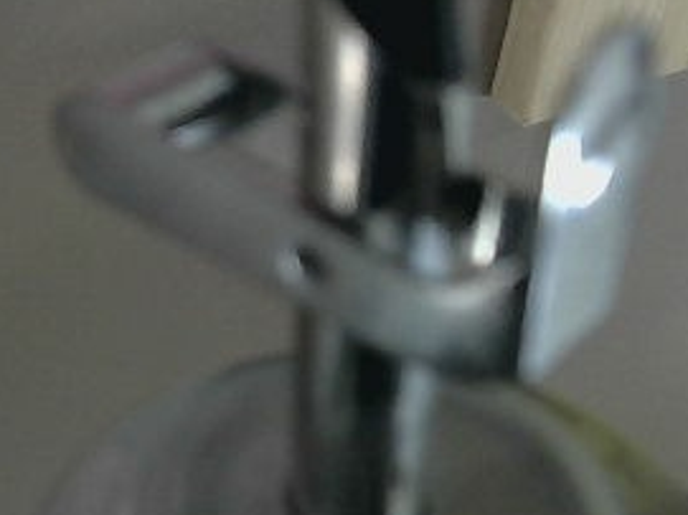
pixel (x=260, y=176) camera depth (centimeters) = 11
proximity winner pixel (x=526, y=338) vs pixel (x=153, y=275) = pixel (x=526, y=338)
pixel (x=483, y=480)–pixel (x=536, y=26) distance (centimeters) = 21
pixel (x=110, y=275) depth estimate (centimeters) = 31
farther one between pixel (x=483, y=480) and pixel (x=277, y=277) = pixel (x=483, y=480)
real distance pixel (x=110, y=275) to pixel (x=526, y=338) (centimeters) = 21
measured depth of pixel (x=536, y=26) (centimeters) = 32
